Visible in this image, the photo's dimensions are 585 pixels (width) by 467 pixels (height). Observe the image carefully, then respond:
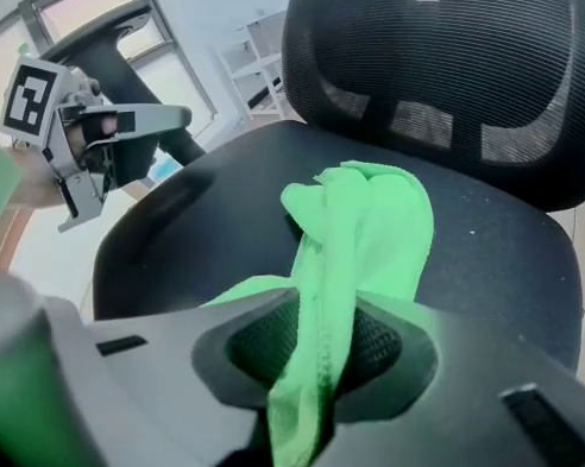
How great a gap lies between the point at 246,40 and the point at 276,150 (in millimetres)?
1737

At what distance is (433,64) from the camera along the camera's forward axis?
10.2 centimetres

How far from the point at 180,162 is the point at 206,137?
1.439 m

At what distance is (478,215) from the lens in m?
0.110

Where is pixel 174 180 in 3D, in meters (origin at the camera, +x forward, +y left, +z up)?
(0.251, 0.188, 0.076)

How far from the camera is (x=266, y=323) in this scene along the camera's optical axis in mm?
82

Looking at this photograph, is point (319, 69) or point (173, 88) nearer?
point (319, 69)

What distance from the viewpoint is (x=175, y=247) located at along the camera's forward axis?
0.190 meters

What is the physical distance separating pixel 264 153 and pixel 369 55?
20.1 cm

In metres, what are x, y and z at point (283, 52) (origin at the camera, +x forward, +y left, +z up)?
(0.211, 0.026, 0.301)

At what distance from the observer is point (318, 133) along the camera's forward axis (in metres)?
0.251

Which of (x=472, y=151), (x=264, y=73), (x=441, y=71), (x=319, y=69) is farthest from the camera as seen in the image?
(x=264, y=73)

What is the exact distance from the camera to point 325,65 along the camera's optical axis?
0.633 feet

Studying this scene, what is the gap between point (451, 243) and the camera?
112 millimetres

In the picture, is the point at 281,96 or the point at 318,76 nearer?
the point at 318,76

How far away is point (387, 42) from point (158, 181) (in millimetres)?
1541

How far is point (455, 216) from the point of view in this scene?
4.68 inches

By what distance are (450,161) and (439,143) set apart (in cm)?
2.8

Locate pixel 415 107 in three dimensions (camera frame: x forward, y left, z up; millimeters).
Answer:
(153, -150, 151)

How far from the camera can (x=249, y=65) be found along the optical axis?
3.457 feet

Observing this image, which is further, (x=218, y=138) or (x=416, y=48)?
(x=218, y=138)

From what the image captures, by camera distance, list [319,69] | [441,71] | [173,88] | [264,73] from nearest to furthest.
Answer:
[441,71] < [319,69] < [264,73] < [173,88]

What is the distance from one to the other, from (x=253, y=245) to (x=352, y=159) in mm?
154
